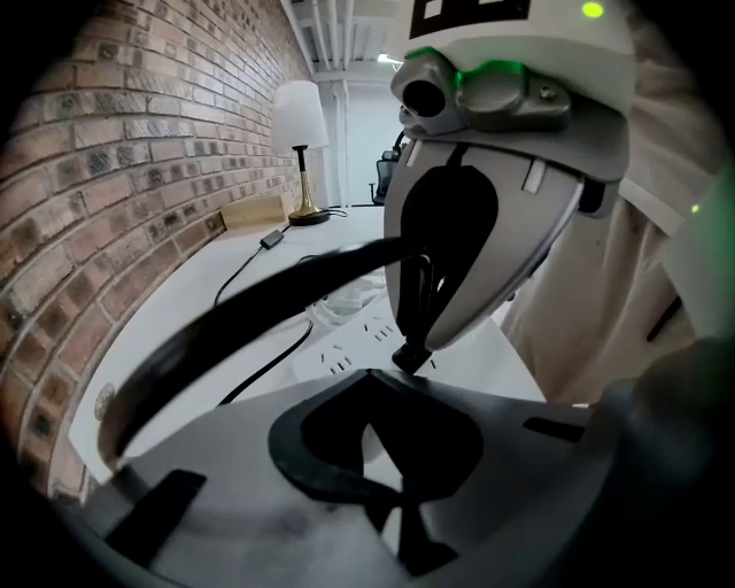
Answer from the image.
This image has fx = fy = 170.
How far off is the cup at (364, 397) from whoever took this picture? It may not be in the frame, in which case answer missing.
missing

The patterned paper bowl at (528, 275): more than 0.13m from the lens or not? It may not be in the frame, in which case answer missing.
missing

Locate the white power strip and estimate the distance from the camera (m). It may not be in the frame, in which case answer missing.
(350, 348), 0.125m

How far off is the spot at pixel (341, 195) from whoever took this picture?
3.290m

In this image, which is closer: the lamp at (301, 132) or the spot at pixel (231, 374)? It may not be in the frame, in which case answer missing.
the spot at pixel (231, 374)

